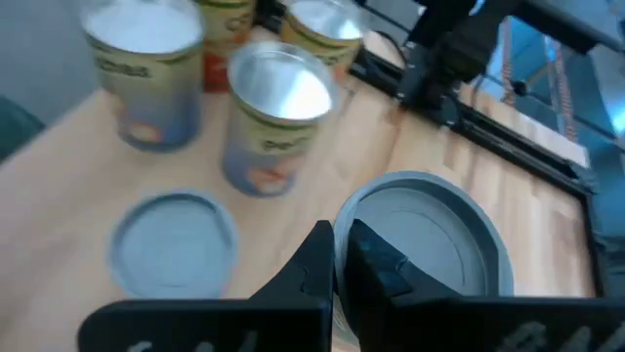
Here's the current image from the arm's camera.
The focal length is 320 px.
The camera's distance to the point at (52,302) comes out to 181 mm.
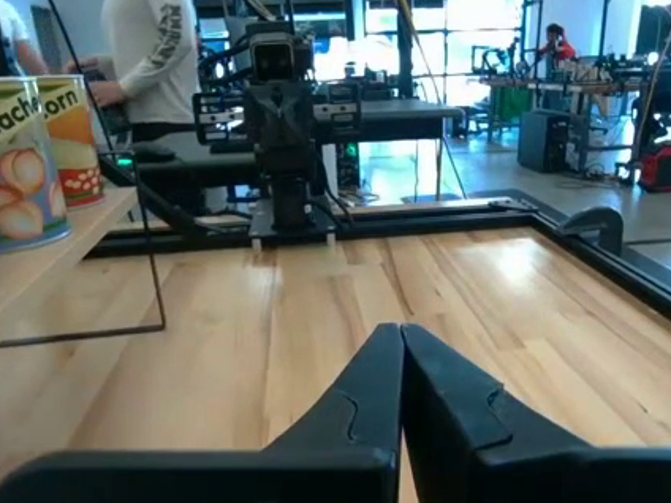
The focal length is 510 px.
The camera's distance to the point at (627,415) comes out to 359 mm.
